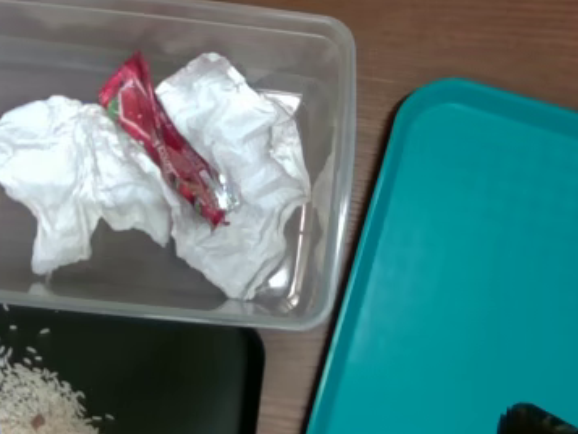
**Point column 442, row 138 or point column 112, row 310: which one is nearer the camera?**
Point column 112, row 310.

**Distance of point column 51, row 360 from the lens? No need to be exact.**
374 mm.

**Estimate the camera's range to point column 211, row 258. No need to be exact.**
378 mm.

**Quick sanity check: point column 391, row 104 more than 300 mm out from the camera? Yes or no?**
Yes.

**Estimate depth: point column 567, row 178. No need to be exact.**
431 mm.

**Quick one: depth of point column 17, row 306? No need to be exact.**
376 mm.

